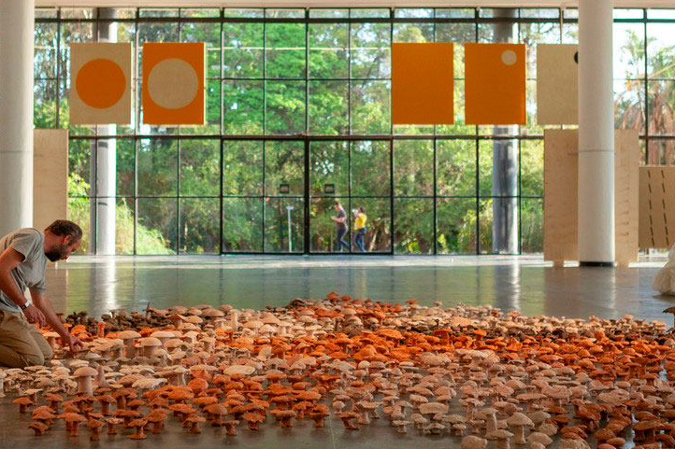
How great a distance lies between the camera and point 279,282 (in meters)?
12.9

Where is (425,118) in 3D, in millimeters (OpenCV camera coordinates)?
(2089, -2526, 21570)

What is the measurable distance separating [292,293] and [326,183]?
45.4ft

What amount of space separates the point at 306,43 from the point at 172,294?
47.8 feet

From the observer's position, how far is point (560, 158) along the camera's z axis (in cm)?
1800

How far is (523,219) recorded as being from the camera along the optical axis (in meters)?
24.6

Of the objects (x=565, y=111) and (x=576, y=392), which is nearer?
(x=576, y=392)

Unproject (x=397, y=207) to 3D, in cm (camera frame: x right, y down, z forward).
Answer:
(162, -46, 2466)

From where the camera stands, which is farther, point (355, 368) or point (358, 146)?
point (358, 146)

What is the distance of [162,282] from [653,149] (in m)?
16.4

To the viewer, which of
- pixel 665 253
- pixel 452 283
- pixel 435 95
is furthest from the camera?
pixel 665 253

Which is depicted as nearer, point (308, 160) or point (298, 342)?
point (298, 342)

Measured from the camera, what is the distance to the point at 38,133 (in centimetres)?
1932

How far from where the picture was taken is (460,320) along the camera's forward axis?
7275mm

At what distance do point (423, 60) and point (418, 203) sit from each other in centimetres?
460

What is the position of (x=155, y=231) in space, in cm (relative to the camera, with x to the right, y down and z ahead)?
(-486, 20, 2423)

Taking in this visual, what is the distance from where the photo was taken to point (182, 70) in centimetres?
2165

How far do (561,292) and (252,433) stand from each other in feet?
26.9

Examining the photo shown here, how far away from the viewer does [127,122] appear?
21.8m

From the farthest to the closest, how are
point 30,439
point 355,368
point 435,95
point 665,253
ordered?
point 665,253 > point 435,95 > point 355,368 > point 30,439

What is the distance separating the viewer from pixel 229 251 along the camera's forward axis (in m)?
24.5

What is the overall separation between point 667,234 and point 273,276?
456 inches

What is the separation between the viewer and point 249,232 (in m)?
24.5
